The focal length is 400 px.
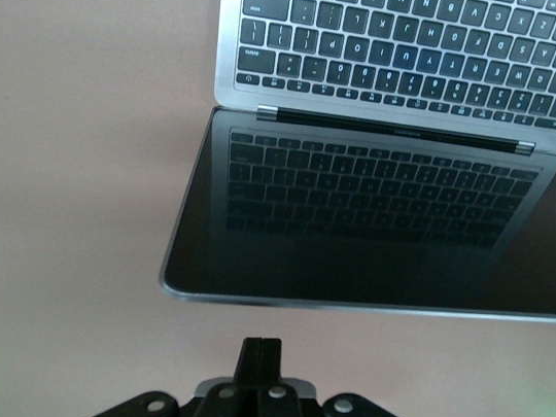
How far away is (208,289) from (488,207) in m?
0.181

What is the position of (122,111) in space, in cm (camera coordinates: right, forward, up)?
(-11.7, 30.1, 7.3)

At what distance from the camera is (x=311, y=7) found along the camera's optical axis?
27.5 centimetres

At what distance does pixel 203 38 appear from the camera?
11.17 inches

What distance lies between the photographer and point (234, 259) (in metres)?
0.164

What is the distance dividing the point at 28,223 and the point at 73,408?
0.715 feet

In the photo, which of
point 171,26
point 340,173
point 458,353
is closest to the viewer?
point 340,173

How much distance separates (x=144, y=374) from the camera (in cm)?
40.8

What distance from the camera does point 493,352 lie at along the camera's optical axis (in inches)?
16.96

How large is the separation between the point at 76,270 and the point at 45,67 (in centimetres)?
17.0

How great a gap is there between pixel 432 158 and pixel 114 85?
0.780ft

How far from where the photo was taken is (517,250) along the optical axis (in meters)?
0.205

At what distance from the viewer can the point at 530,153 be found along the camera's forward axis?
1.074 feet

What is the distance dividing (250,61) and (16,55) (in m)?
0.163

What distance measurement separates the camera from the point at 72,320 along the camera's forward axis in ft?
1.229

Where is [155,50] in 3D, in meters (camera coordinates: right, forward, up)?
(-0.087, 0.285, 0.112)

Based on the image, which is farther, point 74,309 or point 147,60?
point 74,309

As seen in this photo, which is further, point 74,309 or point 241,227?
point 74,309

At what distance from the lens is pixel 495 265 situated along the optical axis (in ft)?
0.624

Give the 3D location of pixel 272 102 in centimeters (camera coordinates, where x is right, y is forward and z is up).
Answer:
(-0.4, 30.0, 8.0)

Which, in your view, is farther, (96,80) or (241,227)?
(96,80)

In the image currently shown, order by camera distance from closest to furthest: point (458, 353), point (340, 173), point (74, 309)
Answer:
point (340, 173)
point (74, 309)
point (458, 353)

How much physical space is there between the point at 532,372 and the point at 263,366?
453mm
